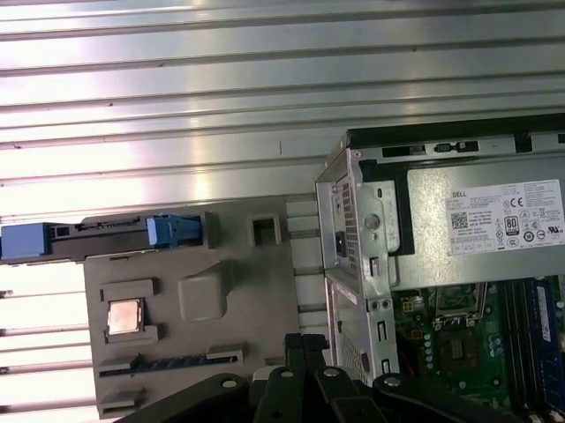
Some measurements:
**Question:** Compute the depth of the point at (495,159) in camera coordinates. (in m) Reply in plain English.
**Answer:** As far as I can tell, the point at (495,159) is 0.222 m from the camera.

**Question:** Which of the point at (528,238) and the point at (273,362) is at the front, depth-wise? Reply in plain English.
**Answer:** Of the point at (528,238) and the point at (273,362), the one in front from the camera's view is the point at (528,238).

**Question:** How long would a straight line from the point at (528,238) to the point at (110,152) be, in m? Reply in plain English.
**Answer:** The 3D distance between the point at (528,238) and the point at (110,152) comes to 0.387 m.

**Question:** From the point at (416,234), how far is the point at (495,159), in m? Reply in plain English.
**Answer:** The 3D distance between the point at (416,234) and the point at (495,159) comes to 0.071 m.

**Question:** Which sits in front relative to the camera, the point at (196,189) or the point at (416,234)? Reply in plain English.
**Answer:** Out of the point at (196,189) and the point at (416,234), closest to the camera is the point at (416,234).

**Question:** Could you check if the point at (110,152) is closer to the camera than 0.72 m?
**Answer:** Yes

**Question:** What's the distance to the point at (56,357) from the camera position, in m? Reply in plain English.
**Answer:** As far as I can tell, the point at (56,357) is 0.369 m from the camera.

